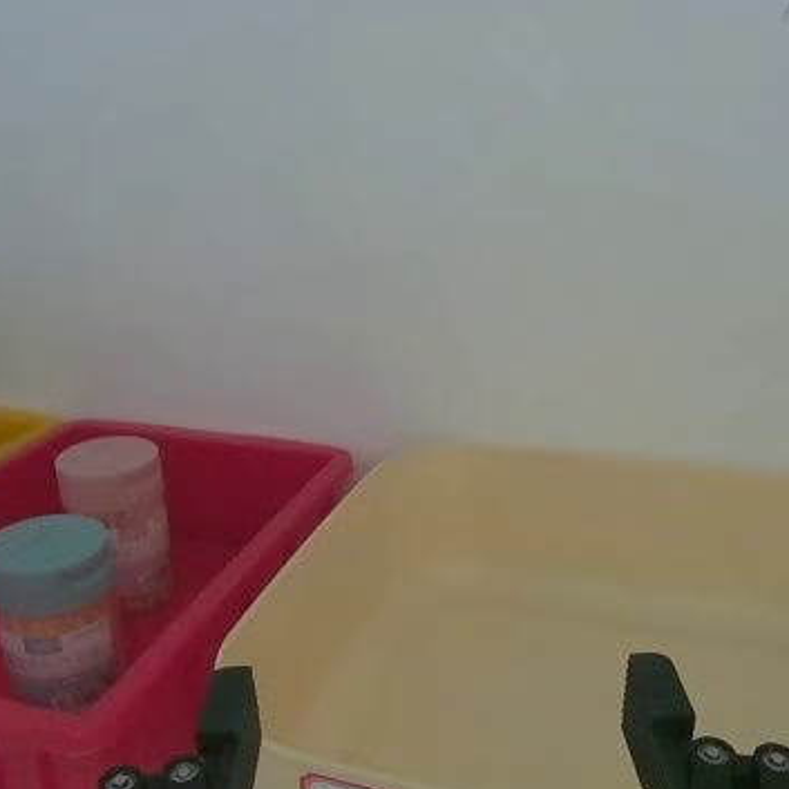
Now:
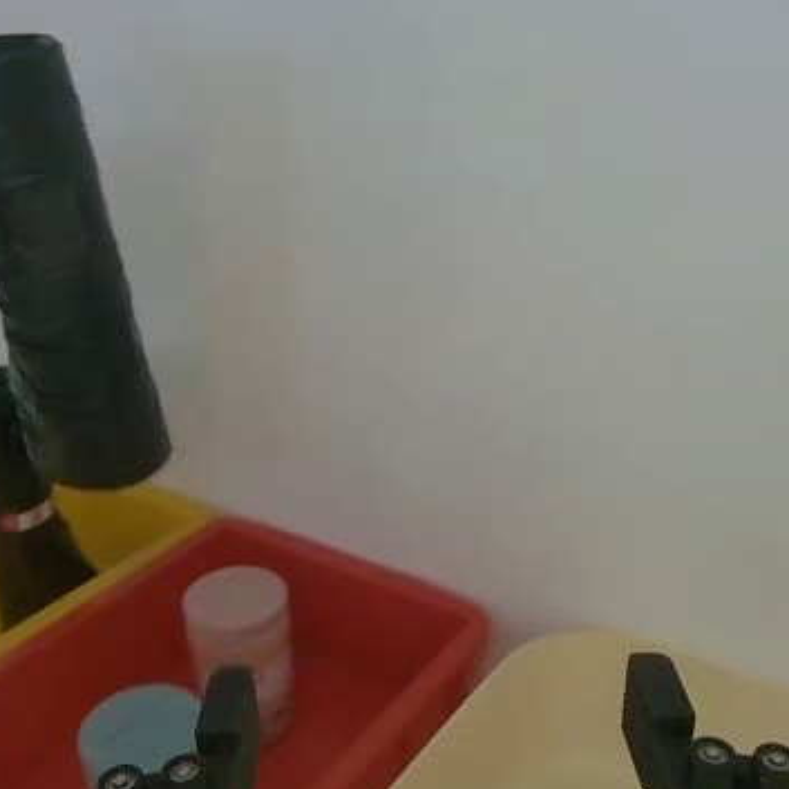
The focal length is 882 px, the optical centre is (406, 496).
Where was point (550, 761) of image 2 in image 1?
[424, 571]
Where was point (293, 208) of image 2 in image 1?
[122, 89]
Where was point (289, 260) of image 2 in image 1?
[121, 141]
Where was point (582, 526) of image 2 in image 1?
[422, 347]
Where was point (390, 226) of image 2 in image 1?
[218, 91]
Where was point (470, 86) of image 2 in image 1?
out of view
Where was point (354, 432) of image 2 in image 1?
[200, 304]
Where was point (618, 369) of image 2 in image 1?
[436, 191]
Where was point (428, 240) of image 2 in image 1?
[255, 99]
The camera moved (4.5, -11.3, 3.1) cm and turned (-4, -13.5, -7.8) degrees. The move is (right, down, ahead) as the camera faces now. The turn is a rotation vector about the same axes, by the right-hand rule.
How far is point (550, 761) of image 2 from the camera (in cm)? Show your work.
Match in image 1: (424, 571)
Lens distortion: small
With the camera's turn undone = (424, 571) rotated by (4, 13.5, 7.8) degrees = (629, 527)
Disparity in y = 527 - 761 = -234 px
Pixels from centre = 527 - 496 = 31 px
Depth = (focal length × move down - pixels from centre × move ahead) / disparity = (882 × (-11.3) - 31 × 3.1) / (-234) = (-9966.6 - 96.1) / (-234) = -10062.7 / (-234) = 43.0 cm
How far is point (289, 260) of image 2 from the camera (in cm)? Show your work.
Match in image 1: (121, 141)
Lens distortion: small
With the camera's turn undone = (121, 141) rotated by (4, 13.5, 7.8) degrees = (386, 62)
Disparity in y = 62 - 260 = -198 px
Pixels from centre = 62 - 496 = -434 px
Depth = (focal length × move down - pixels from centre × move ahead) / disparity = (882 × (-11.3) - (-434) × 3.1) / (-198) = (-9966.6 - (-1345.4)) / (-198) = -8621.2 / (-198) = 43.5 cm
